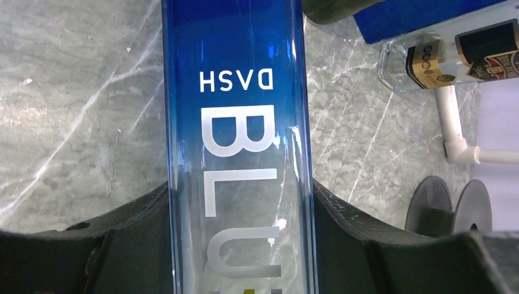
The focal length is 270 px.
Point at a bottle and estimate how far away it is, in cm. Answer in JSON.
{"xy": [235, 73], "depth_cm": 10.6}
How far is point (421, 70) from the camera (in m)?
0.325
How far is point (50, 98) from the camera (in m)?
0.160
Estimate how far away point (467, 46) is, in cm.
28.3
